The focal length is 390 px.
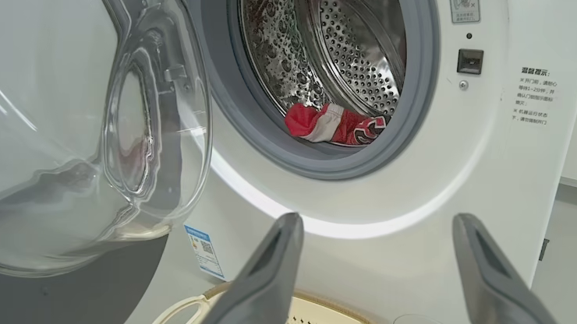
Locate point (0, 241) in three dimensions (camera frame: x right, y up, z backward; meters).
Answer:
(-0.173, -0.049, -0.259)

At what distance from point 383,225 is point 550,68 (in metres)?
0.254

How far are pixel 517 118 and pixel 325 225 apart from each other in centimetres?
28.8

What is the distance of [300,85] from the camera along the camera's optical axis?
30.27 inches

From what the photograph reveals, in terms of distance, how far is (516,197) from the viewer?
1.069 ft

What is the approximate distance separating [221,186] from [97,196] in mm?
328

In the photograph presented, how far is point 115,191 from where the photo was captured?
10.88 inches

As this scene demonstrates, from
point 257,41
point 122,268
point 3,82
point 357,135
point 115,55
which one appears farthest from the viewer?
point 257,41

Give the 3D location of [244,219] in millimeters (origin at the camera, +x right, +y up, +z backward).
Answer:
(-65, -88, -600)

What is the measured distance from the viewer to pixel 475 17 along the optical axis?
0.305 metres

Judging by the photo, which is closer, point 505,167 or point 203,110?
point 505,167

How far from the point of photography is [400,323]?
0.496 metres

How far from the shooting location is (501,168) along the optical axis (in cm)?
32.3

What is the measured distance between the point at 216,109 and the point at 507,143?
1.258 feet

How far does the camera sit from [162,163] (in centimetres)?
32.6

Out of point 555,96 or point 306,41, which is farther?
point 306,41

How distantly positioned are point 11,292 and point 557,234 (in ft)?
3.008

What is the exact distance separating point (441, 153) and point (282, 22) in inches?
18.59

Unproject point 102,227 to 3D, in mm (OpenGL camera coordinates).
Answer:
(-124, -45, -282)

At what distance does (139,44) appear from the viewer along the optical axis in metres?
0.315

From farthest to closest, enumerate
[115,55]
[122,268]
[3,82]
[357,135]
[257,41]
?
[257,41]
[357,135]
[122,268]
[115,55]
[3,82]

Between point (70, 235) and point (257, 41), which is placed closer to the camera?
point (70, 235)

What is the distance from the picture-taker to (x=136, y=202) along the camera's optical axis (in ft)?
0.949
